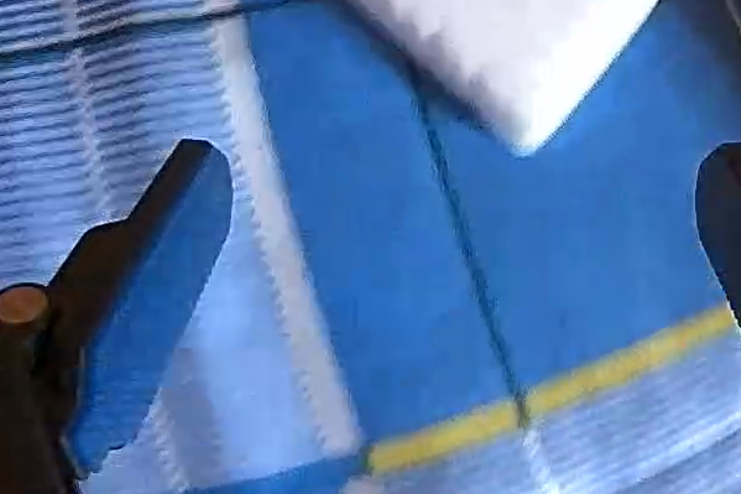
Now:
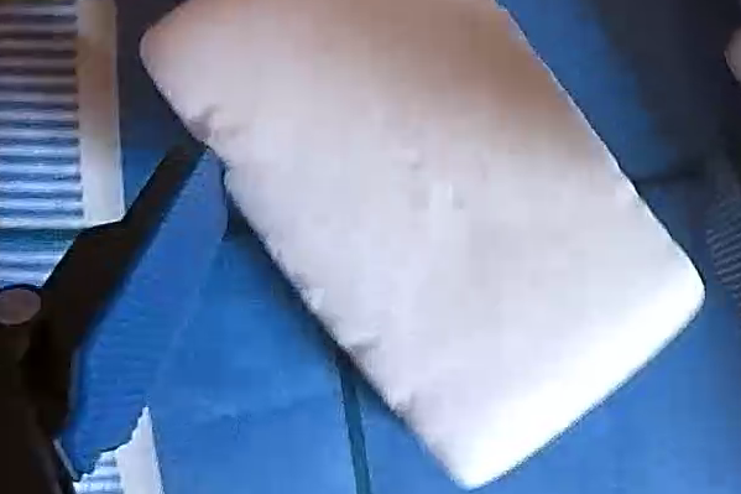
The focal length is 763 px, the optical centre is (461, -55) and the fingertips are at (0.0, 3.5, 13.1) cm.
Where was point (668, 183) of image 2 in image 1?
out of view
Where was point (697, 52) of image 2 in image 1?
out of view
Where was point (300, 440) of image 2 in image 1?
[388, 140]
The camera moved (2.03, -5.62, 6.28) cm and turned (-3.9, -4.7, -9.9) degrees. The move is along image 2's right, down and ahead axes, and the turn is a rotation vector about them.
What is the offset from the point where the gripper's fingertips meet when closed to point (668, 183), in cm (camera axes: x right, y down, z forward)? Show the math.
In image 1: out of view, so can't triangulate
Estimated depth ~ 14.4 cm
Right of the camera ~ 4.2 cm
Down from the camera ~ 4.8 cm
From the fingertips = (right, down, depth) - fingertips = (4.2, 4.8, 14.4) - (0.0, 3.5, 13.1) = (4.2, 1.3, 1.3) cm
Between the fingers? maybe
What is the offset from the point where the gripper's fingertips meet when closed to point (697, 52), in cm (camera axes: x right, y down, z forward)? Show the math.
In image 1: out of view, so can't triangulate
Estimated depth ~ 15.4 cm
Right of the camera ~ 5.0 cm
Down from the camera ~ 2.3 cm
From the fingertips = (right, down, depth) - fingertips = (5.0, 2.3, 15.4) - (0.0, 3.5, 13.1) = (5.0, -1.2, 2.3) cm
Between the fingers? no
